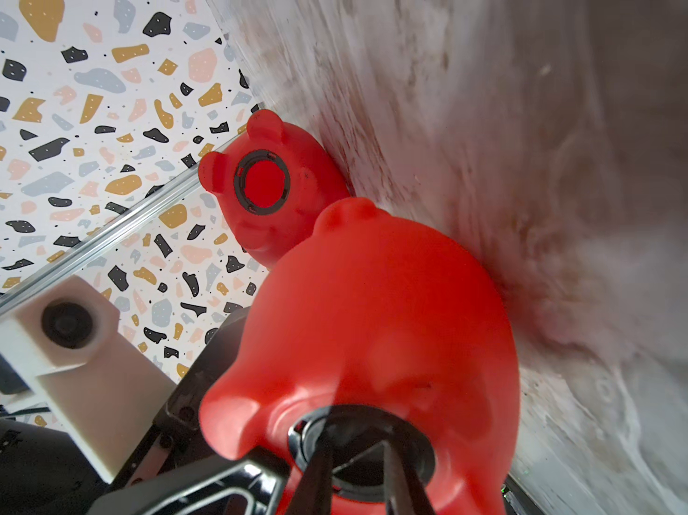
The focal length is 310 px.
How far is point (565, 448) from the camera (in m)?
0.15
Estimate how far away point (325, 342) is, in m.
0.09
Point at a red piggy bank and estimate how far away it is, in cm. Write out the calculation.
Position in the image: (274, 179)
Edges: (227, 222), (318, 143)
Size in pixels = sqrt((318 - 227)^2 + (222 - 143)^2) = 121 px
True size: about 9.1 cm
Depth = focal length * true size / size in pixels = 310 * 9.1 / 121 = 23.3 cm
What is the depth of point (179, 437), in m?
0.16
